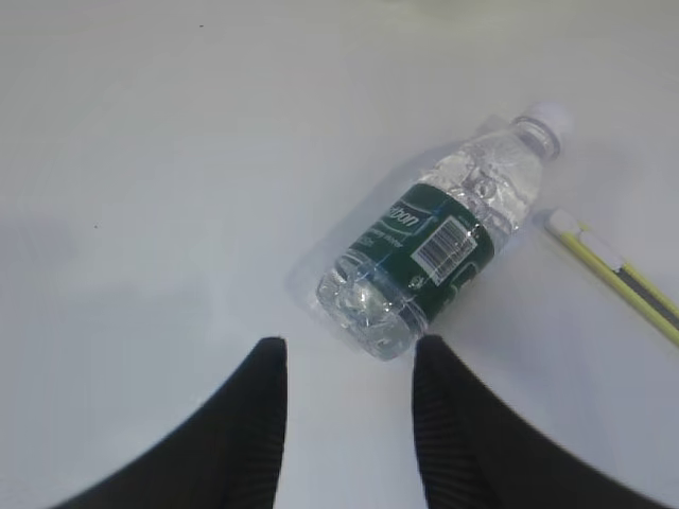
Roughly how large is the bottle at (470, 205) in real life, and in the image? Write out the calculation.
Actual span ≈ 18.0 cm
Endpoints: (347, 329), (565, 111)
Span in the image = √((565 - 347)² + (329 - 111)²) = 308 px
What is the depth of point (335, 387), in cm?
29.4
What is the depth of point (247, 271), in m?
0.317
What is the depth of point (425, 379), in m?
0.104
